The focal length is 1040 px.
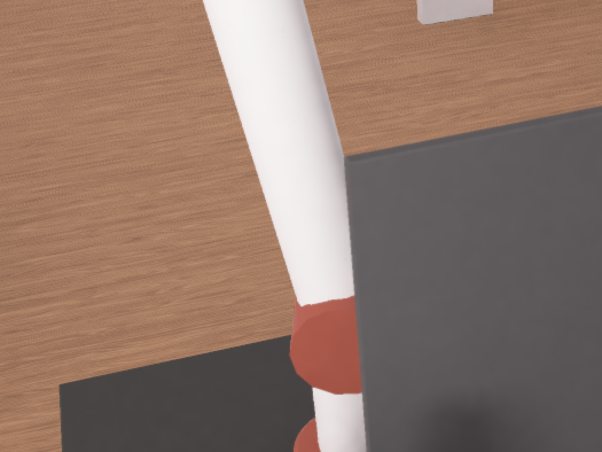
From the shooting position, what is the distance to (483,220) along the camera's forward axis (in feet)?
1.565

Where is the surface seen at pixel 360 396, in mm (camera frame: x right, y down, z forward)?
(46, 132, 801)

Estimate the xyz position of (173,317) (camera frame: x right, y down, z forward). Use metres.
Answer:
(-0.284, 0.204, 2.331)

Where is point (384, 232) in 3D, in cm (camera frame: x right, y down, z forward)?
(3.8, 0.3, 46.6)

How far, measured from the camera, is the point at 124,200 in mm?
2819

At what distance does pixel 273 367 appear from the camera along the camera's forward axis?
1.018m

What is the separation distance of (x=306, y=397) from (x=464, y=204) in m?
0.538

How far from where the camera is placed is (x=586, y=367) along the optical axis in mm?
541

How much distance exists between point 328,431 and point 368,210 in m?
0.408

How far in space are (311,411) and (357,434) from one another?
0.142m

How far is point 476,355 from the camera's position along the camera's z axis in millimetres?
517

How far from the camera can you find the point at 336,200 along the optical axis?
0.719m

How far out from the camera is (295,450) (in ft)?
2.850

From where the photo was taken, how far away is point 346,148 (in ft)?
9.729

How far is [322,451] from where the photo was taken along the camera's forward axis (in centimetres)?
85.2
